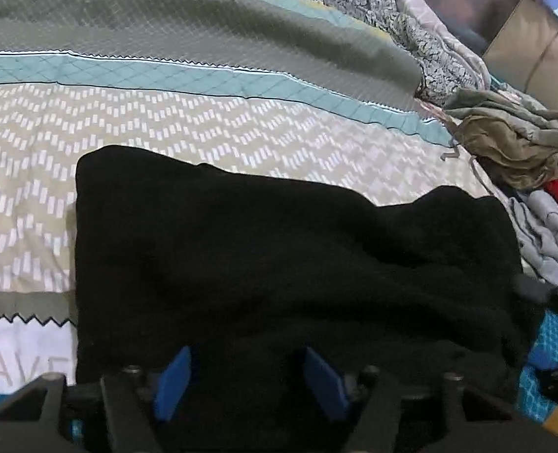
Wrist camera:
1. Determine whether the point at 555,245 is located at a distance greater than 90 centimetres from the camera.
Nope.
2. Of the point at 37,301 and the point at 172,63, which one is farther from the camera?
The point at 172,63.
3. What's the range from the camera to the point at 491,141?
57.3 centimetres.
